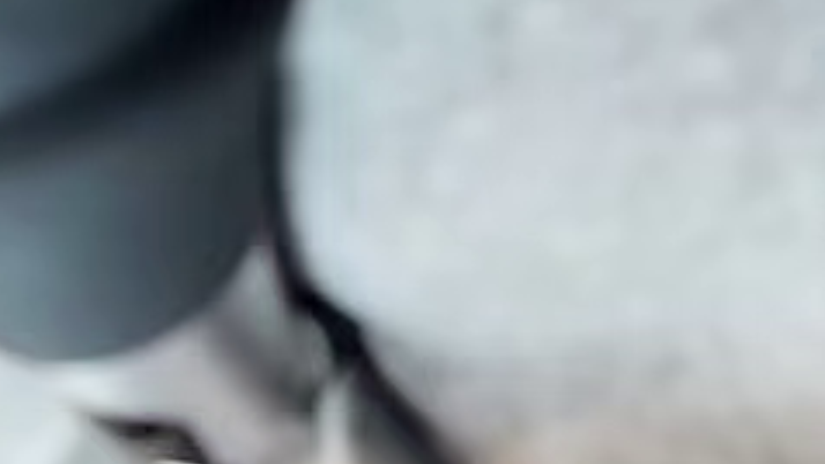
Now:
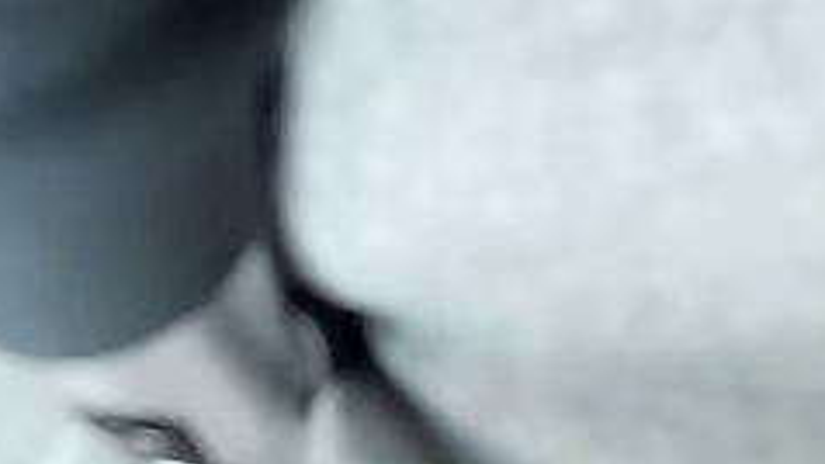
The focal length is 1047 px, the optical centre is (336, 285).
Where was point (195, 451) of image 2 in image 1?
moved
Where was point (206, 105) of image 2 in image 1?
on the gripper
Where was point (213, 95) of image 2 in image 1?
on the gripper
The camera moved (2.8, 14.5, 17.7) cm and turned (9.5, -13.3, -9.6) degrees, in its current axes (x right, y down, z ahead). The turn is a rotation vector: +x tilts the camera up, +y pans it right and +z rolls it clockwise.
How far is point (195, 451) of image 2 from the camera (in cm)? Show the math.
Match in image 1: it moved, so can't triangulate
Depth by eye ≈ 8.4 cm
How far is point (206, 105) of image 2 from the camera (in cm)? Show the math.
Match in image 1: it moves with the camera, so can't triangulate
Depth by eye ≈ 6.0 cm
